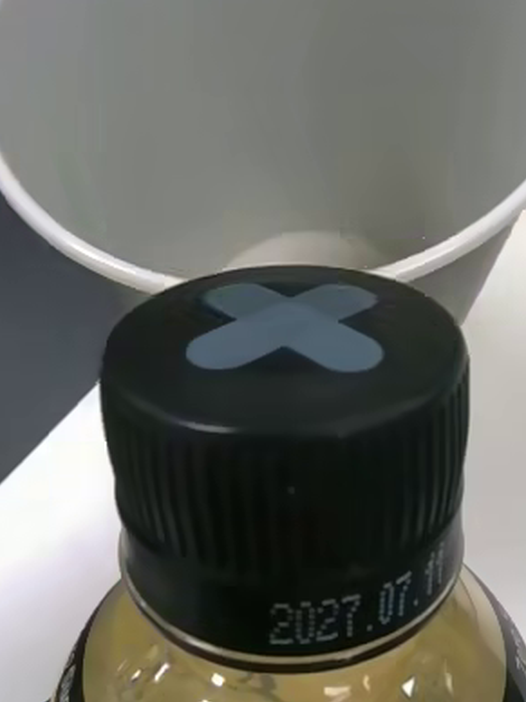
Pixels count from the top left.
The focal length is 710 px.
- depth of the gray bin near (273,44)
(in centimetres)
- Around 36.4 centimetres
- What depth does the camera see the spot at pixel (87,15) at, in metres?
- Around 0.304 metres
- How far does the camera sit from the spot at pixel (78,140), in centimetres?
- Around 31.5 centimetres
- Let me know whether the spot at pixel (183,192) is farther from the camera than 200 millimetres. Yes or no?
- Yes
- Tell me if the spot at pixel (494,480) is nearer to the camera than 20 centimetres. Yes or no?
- No
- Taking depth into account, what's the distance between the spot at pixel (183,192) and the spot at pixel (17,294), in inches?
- Around 6.2 inches
